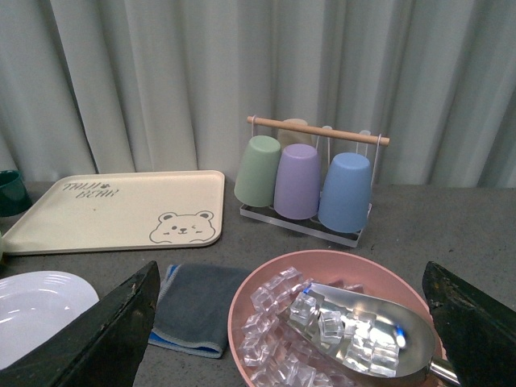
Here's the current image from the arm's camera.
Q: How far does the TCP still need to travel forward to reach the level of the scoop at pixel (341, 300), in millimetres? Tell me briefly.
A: Approximately 166 mm.
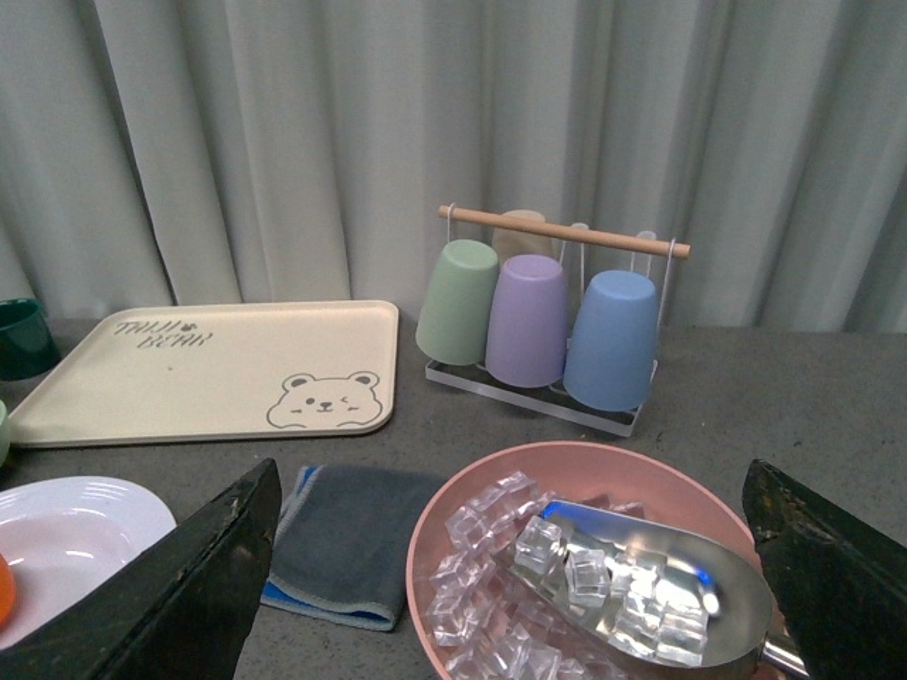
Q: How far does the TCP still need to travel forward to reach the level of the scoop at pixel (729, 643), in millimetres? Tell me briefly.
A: Approximately 87 mm.
